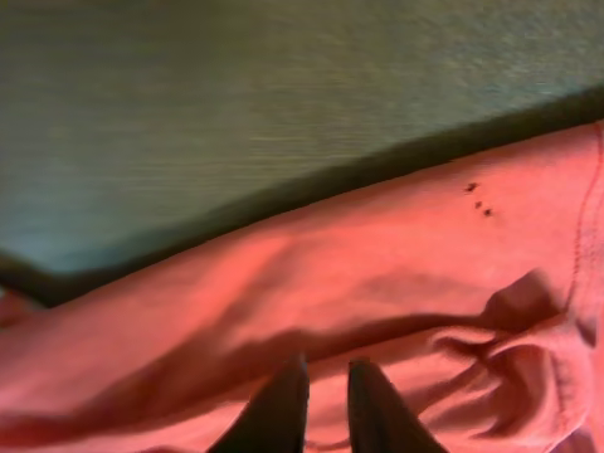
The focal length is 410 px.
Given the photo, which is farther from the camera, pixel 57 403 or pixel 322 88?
pixel 57 403

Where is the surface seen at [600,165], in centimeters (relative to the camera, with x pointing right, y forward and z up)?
(10.6, 13.8, 2.2)

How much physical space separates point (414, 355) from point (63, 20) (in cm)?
19.1

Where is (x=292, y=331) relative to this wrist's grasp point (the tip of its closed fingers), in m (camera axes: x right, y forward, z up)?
(-0.009, 0.085, -0.011)

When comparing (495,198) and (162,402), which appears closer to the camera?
(495,198)

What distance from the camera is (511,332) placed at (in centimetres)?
16.8

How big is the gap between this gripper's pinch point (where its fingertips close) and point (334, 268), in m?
0.075

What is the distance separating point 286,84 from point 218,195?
5.4cm

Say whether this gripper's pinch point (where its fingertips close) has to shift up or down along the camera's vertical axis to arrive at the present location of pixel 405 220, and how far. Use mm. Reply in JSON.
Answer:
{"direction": "up", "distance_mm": 37}

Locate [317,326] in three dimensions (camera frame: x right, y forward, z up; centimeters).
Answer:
(0.7, 17.8, -4.3)

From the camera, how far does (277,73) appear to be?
0.506 feet

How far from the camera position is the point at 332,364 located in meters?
0.177

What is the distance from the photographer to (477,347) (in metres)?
0.171

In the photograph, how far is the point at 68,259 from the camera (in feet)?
0.654

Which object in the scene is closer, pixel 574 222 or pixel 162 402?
pixel 574 222

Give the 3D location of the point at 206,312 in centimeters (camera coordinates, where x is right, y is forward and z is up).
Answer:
(-4.1, 18.2, -3.8)

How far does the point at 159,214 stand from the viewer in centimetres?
18.4

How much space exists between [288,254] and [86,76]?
10.7cm

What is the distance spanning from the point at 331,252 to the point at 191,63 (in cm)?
9.0

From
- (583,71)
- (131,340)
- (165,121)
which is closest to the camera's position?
(583,71)

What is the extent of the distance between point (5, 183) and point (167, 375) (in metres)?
0.113

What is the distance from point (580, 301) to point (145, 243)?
19.1cm

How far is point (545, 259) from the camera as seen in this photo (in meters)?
0.159

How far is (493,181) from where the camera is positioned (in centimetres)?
14.5

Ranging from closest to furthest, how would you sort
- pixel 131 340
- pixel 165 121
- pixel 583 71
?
pixel 583 71, pixel 165 121, pixel 131 340

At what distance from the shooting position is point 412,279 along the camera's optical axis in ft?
0.550

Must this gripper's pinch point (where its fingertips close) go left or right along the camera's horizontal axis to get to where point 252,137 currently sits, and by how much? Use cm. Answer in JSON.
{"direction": "left", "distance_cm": 2.5}
